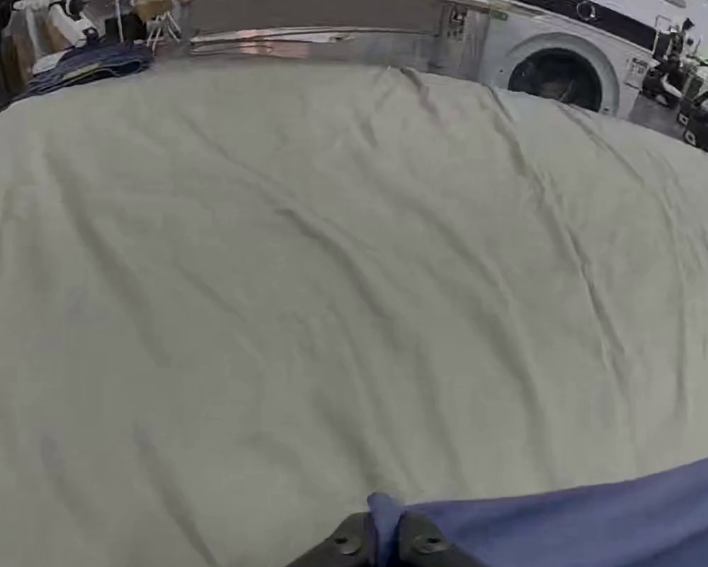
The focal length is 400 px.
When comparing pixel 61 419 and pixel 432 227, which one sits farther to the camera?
pixel 432 227

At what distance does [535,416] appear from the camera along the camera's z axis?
0.208 m

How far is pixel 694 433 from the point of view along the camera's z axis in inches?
7.91

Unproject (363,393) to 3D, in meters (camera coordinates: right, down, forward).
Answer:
(0.005, 0.059, 0.210)

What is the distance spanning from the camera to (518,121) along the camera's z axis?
574 millimetres

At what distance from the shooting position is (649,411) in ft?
0.700

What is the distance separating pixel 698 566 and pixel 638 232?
1.163 ft

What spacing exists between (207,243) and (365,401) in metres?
0.167

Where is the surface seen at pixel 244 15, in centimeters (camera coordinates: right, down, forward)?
(-23.9, -58.2, 73.8)

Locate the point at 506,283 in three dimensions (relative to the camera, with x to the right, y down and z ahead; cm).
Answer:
(11.3, -0.2, 28.5)

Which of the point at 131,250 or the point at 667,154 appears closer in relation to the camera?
the point at 131,250

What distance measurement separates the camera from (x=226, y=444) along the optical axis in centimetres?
18.3

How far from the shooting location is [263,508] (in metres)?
0.163

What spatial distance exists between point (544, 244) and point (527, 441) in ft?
0.635

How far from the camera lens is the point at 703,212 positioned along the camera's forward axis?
449 millimetres

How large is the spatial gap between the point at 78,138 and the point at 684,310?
697 mm

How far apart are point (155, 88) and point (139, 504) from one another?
62.4 centimetres

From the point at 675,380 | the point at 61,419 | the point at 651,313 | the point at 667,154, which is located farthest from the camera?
the point at 667,154

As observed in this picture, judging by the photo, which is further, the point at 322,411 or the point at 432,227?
the point at 432,227

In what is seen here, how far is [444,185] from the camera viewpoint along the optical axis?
38.0cm

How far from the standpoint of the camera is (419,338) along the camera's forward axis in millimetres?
241

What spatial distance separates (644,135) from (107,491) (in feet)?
3.268

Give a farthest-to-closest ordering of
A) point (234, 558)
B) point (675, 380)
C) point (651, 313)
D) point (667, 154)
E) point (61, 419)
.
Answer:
point (667, 154) > point (651, 313) > point (675, 380) > point (61, 419) > point (234, 558)
